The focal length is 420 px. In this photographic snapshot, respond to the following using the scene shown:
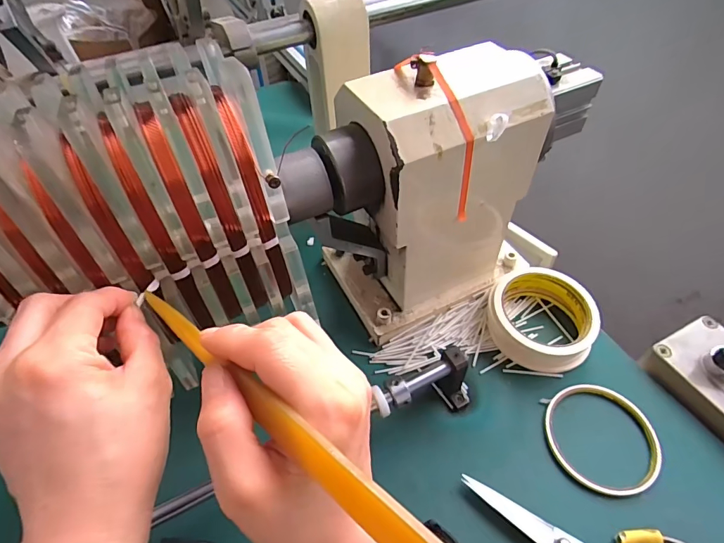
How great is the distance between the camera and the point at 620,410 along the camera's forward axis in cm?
35.4

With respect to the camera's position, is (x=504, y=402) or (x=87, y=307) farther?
(x=504, y=402)

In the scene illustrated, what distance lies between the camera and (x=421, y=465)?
0.335 m

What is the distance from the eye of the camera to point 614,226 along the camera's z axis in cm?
119.6

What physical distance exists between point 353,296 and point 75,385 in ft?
0.893

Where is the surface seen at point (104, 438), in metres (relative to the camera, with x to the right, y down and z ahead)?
(-0.106, 0.069, 0.174)

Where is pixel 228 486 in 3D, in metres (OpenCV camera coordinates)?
(-0.049, 0.079, 0.153)

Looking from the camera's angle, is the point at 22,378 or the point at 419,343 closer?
the point at 22,378

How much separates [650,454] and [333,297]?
30.5 cm

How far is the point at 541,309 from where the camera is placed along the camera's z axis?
41.7 cm

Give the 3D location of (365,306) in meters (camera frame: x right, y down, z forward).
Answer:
(0.004, 0.034, 0.408)

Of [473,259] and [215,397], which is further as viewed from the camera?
[473,259]

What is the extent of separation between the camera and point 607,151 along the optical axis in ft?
3.892

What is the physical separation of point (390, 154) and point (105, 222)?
0.559ft

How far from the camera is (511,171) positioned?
1.105 ft

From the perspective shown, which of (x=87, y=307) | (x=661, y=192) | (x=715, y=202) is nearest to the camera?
(x=87, y=307)

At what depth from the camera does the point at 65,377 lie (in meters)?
0.167

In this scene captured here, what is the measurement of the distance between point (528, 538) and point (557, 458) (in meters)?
0.068

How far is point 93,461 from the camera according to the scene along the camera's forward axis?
0.558 feet

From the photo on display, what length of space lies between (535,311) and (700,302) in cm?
73.5

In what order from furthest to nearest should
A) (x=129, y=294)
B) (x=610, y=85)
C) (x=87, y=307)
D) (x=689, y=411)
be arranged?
(x=610, y=85), (x=689, y=411), (x=129, y=294), (x=87, y=307)

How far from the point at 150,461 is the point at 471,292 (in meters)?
0.314

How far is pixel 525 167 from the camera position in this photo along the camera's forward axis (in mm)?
336
